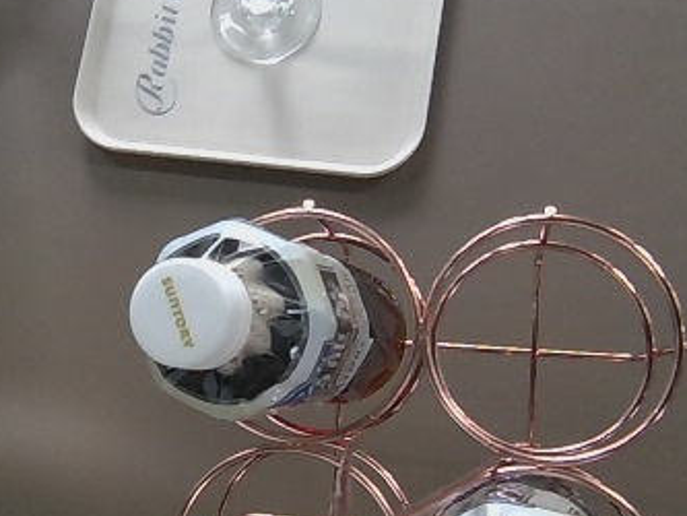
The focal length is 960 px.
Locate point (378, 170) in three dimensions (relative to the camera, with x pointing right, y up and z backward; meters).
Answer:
(0.020, 0.051, -0.572)

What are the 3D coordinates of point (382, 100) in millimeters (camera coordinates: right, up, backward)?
(23, 96, -594)

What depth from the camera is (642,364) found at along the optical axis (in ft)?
1.791

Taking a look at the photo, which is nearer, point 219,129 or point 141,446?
point 141,446

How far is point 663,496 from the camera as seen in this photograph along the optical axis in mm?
527

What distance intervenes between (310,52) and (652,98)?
0.204 m

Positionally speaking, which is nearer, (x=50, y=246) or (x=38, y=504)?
(x=38, y=504)

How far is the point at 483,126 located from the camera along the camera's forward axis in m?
0.587

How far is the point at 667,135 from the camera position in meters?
0.576

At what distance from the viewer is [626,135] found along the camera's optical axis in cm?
57.8

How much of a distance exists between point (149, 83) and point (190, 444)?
230mm

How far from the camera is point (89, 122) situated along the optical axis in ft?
1.964

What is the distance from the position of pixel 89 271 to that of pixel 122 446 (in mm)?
111

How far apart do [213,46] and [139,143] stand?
78 mm

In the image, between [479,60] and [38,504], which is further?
[479,60]

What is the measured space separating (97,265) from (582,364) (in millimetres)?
292

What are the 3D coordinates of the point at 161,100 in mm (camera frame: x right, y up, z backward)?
(-115, 100, -605)

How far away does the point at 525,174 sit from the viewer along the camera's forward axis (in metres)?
0.577

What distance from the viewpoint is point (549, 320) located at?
555 millimetres

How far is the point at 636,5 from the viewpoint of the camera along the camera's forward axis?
0.598 m

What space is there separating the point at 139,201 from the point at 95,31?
11.7 cm
